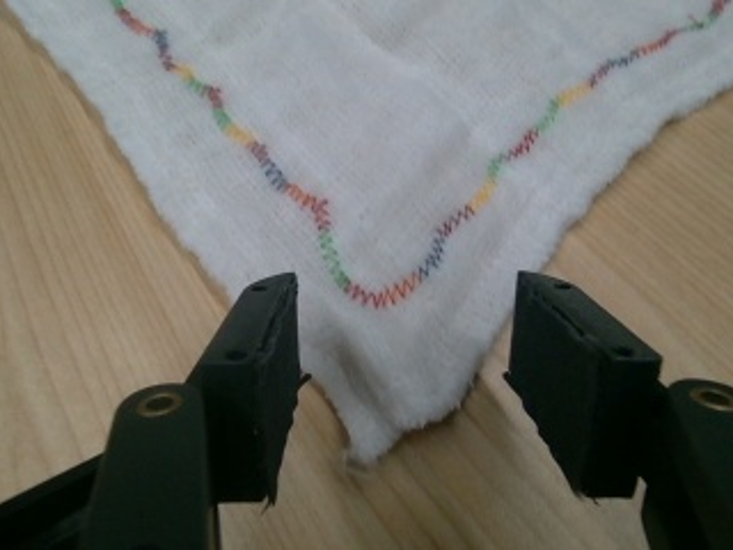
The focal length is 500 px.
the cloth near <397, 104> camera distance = 15.7 centimetres
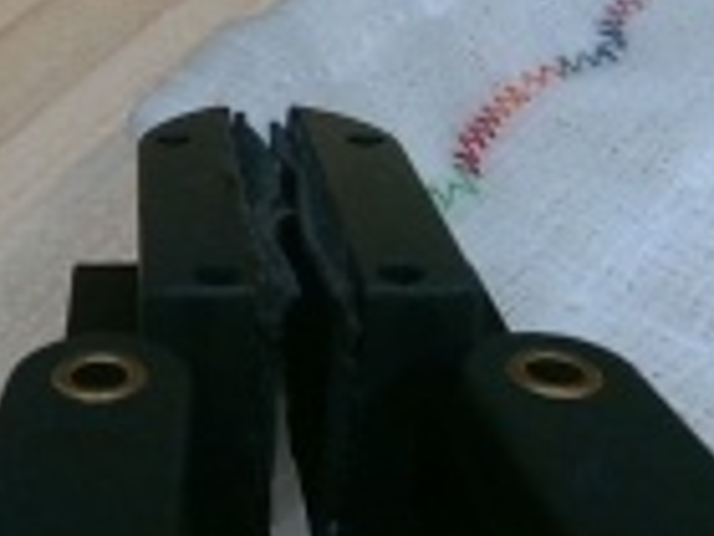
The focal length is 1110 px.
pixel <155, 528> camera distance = 6.2 centimetres
